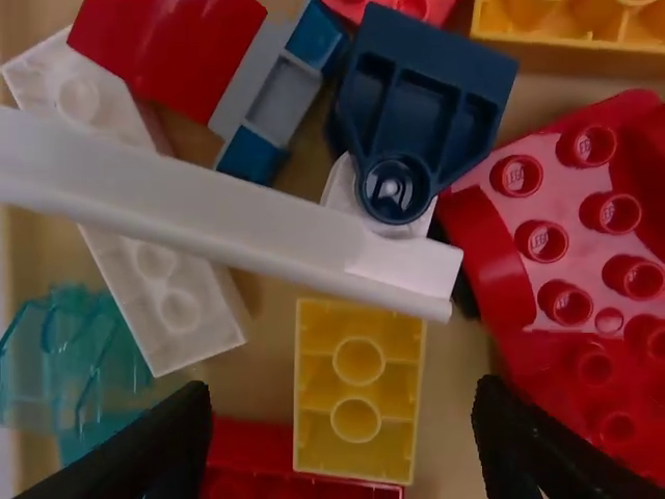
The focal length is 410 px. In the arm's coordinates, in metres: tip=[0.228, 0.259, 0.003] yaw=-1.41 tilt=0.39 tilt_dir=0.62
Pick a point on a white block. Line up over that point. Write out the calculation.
White block: pixel (156, 281)
Spot straight below the gripper: (349, 384)
Offset right in the picture: about -0.056 m
Offset up in the picture: about 0.024 m
Picture right, in the arm's axes = (cos(yaw), sin(yaw)) = (cos(-1.41), sin(-1.41)) = (0.160, -0.987)
Picture up, in the arm's axes = (-sin(yaw), cos(yaw)) = (0.987, 0.160)
Move = offset right * picture right + offset up * picture up = -0.056 * (0.160, -0.987) + 0.024 * (0.987, 0.160) = (0.015, 0.059) m
Target = tip + move = (0.228, 0.259) + (0.015, 0.059) = (0.243, 0.318) m
Length of the move = sqrt(0.015^2 + 0.059^2) = 0.061 m
Lined up before moving (within 0.02 m)? 0.061 >= 0.02, so no
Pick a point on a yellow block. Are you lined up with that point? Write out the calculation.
Yellow block: pixel (357, 390)
Spot straight below the gripper: (349, 384)
Offset right in the picture: about 0.002 m
Offset up in the picture: about -0.002 m
Picture right, in the arm's axes = (cos(yaw), sin(yaw)) = (cos(-1.41), sin(-1.41)) = (0.160, -0.987)
Picture up, in the arm's axes = (-sin(yaw), cos(yaw)) = (0.987, 0.160)
Move = offset right * picture right + offset up * picture up = 0.002 * (0.160, -0.987) + (-0.002) * (0.987, 0.160) = (-0.002, -0.002) m
Target = tip + move = (0.228, 0.259) + (-0.002, -0.002) = (0.226, 0.257) m
Length of the move = sqrt((-0.002)^2 + (-0.002)^2) = 0.003 m
Lined up (within 0.02 m)? 0.003 < 0.02, so yes
